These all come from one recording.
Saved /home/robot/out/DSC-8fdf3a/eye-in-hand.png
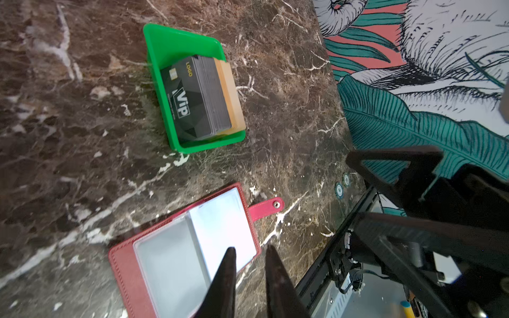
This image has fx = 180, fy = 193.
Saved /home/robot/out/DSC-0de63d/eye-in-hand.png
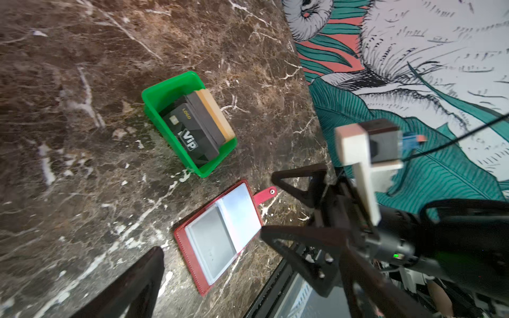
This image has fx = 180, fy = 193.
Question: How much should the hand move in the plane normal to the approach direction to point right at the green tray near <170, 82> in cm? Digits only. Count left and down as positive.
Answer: (+10.6, -5.9)

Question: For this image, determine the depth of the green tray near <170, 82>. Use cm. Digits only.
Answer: 24.8

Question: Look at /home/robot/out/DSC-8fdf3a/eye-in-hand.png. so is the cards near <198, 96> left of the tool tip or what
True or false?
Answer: true

